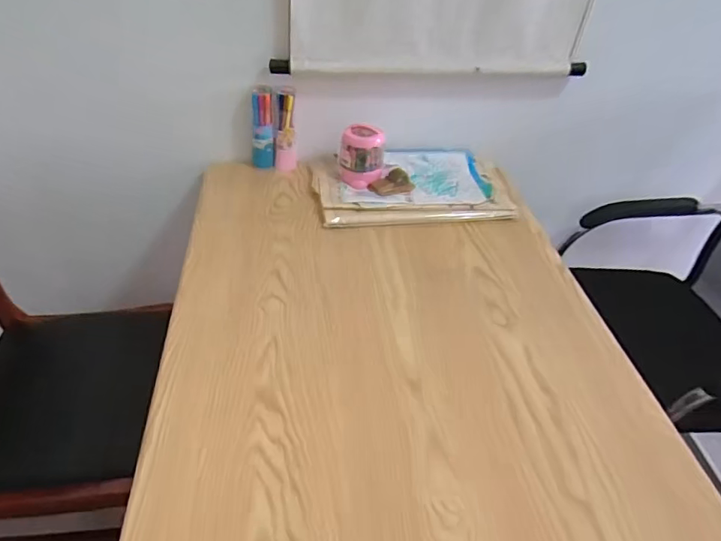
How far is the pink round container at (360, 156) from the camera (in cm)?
102.9
